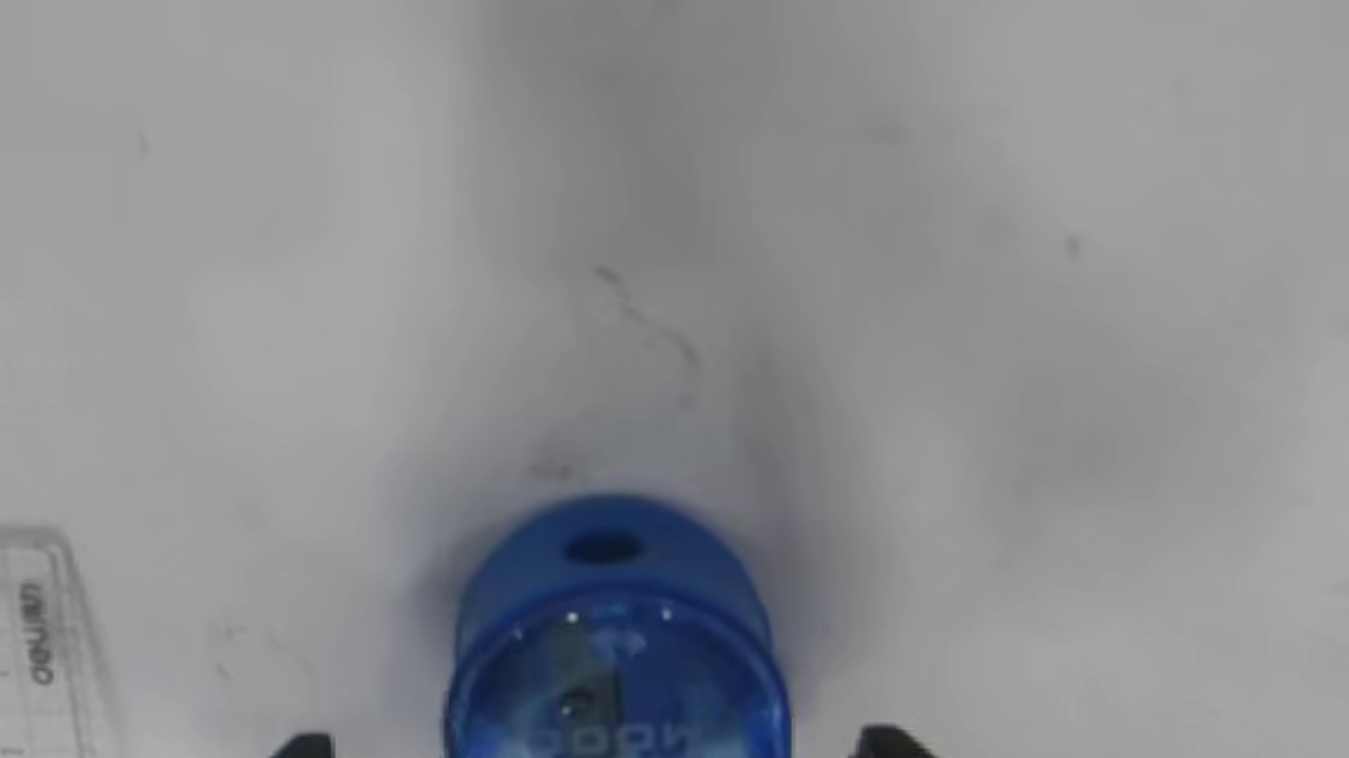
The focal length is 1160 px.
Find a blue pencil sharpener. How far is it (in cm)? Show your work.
Pixel: (620, 685)
Endpoints: (450, 682), (785, 682)
Apparent size = 785 − 450 = 335 px
True size ≈ 3.4 cm
Distance = focal length × true size ÷ apparent size = 1160 × 3.4 ÷ 335 = 11.8 cm
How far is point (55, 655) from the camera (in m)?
0.133
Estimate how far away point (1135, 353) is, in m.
0.118
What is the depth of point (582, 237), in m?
0.112
